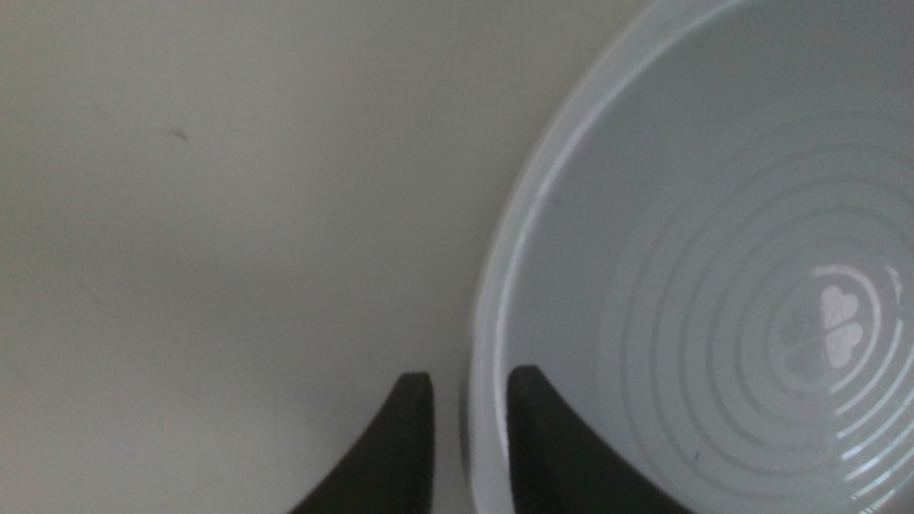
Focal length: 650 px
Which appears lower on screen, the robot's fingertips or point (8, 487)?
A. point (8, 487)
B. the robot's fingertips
A
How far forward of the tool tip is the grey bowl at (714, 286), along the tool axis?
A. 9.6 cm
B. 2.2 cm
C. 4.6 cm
C
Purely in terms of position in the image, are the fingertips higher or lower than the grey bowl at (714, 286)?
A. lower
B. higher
A
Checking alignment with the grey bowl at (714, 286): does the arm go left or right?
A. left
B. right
B
